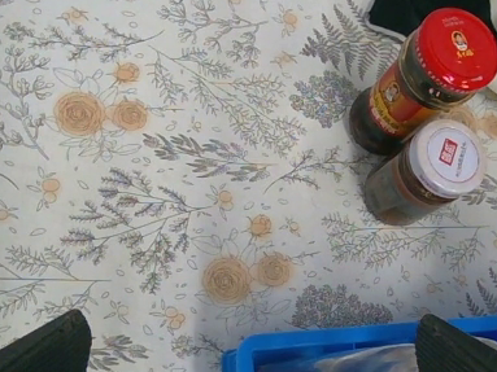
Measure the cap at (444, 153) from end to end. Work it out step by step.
Physical size ~ 6.1 cm
Endpoints: (429, 122), (465, 194)
Apparent size = sqrt((465 - 429)**2 + (194 - 122)**2) = 80 px
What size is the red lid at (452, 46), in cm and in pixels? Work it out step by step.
Physical size ~ 6.4 cm
Endpoints: (425, 19), (489, 82)
Apparent size = sqrt((489 - 425)**2 + (82 - 19)**2) = 90 px
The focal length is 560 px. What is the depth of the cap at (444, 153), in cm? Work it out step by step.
Distance = focal length * physical size / apparent size = 560 * 6.1 / 80 = 42.7 cm
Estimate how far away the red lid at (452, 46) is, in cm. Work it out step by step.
Distance = focal length * physical size / apparent size = 560 * 6.4 / 90 = 39.8 cm
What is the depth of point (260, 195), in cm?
47.9
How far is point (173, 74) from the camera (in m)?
0.485
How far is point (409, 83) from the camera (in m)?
0.420
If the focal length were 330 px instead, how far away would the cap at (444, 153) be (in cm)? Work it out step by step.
Distance = focal length * physical size / apparent size = 330 * 6.1 / 80 = 25.2 cm
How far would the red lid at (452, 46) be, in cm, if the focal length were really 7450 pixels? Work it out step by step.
Distance = focal length * physical size / apparent size = 7450 * 6.4 / 90 = 529.8 cm
